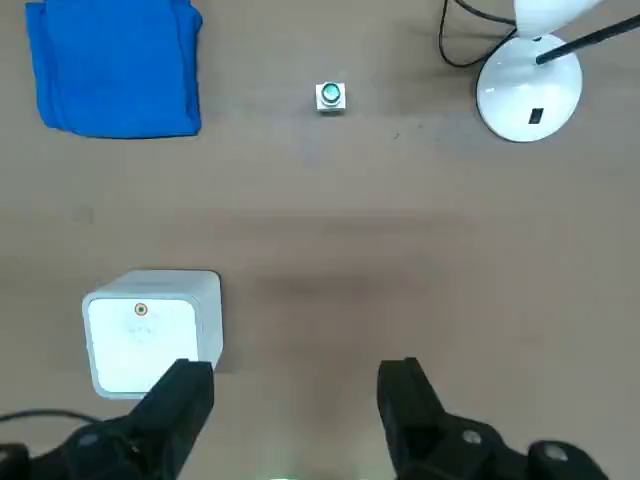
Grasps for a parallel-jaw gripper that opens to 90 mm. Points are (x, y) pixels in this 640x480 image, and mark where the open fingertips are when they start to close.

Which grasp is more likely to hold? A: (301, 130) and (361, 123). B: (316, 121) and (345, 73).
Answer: B

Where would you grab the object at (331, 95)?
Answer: [[309, 98], [352, 97]]

